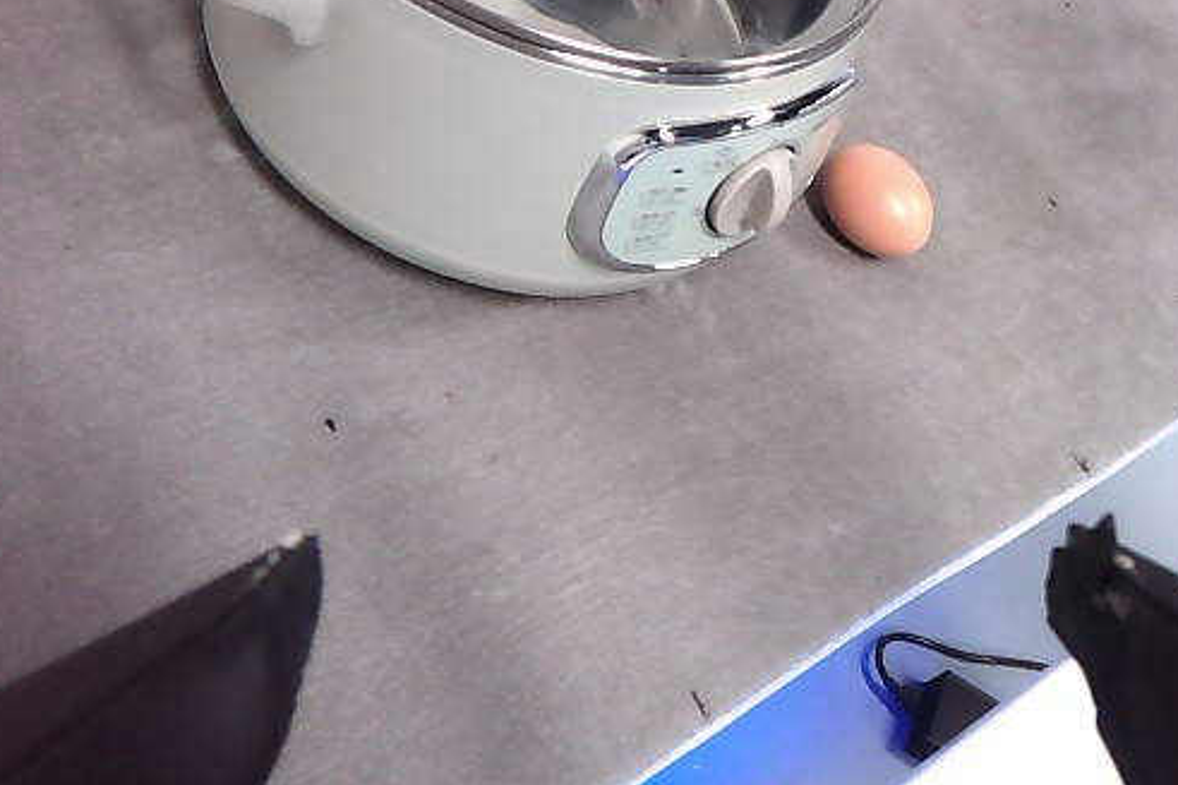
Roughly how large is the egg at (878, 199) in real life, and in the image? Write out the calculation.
Actual size ≈ 5.3 cm
Edge pixels: (878, 145), (878, 255)
Size in the image = 255 - 145 = 110 px
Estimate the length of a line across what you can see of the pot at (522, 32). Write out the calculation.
Actual size ≈ 23.3 cm
Edge pixels: (207, 32), (857, 32)
Size in the image = 857 - 207 = 650 px
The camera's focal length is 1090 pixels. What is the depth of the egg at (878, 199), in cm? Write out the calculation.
Depth = focal length · actual size / size in the image = 1090 · 5.3 / 110 = 52.5 cm
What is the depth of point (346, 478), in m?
0.374
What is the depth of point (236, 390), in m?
0.378
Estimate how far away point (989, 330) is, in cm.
52.0
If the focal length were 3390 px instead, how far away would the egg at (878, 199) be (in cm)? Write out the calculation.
Depth = focal length · actual size / size in the image = 3390 · 5.3 / 110 = 163.3 cm
